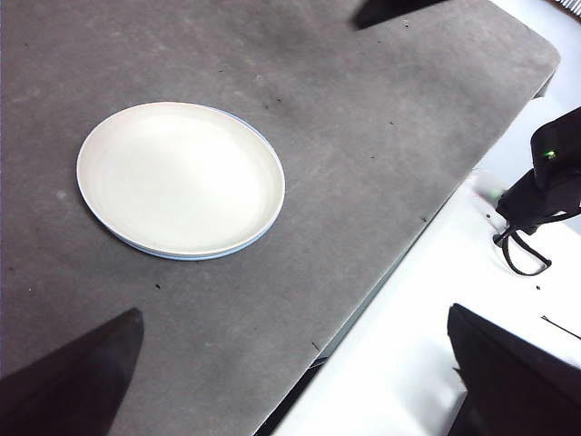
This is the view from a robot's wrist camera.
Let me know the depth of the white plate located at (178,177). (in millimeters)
It's 448 mm away.
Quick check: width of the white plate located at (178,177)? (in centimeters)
Roughly 21 cm.
